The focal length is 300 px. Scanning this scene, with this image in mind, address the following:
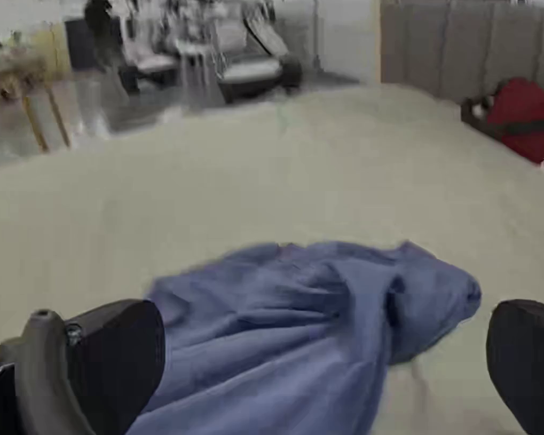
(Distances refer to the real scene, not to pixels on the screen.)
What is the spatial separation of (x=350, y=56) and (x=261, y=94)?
1.10 meters

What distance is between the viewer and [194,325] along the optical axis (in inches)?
12.04

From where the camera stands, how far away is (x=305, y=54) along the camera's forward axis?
10.456ft

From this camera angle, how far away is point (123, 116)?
267.7 centimetres

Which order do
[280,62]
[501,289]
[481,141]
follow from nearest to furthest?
[501,289] → [481,141] → [280,62]

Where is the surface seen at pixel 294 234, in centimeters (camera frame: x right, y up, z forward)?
(3.0, -2.3, 42.1)

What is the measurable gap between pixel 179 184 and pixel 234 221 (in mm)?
171

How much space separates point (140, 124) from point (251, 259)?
7.972 feet

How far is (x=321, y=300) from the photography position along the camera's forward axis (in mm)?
281

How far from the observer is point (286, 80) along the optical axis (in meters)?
2.26

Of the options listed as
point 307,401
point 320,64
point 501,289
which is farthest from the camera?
point 320,64

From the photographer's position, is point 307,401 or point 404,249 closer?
point 307,401

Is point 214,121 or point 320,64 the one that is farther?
point 320,64

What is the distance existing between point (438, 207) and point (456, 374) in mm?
273

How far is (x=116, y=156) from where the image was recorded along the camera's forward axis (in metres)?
0.70

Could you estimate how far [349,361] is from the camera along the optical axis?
25.1 centimetres

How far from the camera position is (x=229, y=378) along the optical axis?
25.6 cm

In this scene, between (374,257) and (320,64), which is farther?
(320,64)

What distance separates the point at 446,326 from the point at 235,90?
2303 mm

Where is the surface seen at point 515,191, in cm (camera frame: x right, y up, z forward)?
(42.6, 2.7, 41.7)

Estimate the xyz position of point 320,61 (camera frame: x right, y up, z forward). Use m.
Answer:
(0.504, 1.717, 3.015)

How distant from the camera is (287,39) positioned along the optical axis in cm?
341.5

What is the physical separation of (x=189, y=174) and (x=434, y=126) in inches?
23.49
